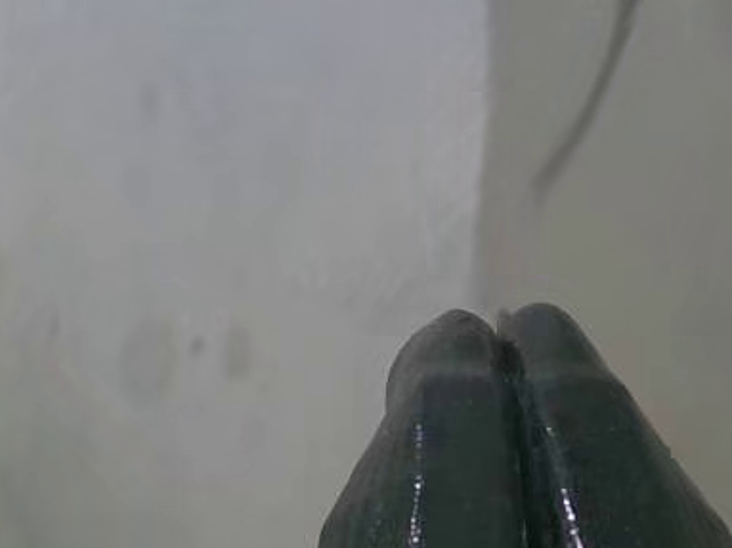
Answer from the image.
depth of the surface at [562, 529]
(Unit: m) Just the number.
0.060
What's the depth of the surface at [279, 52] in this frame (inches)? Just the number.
11.3
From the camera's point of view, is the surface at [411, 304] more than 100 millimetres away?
Yes
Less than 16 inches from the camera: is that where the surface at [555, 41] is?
Yes
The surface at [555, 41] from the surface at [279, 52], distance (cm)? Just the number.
12.9
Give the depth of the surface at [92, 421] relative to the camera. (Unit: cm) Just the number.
50.6
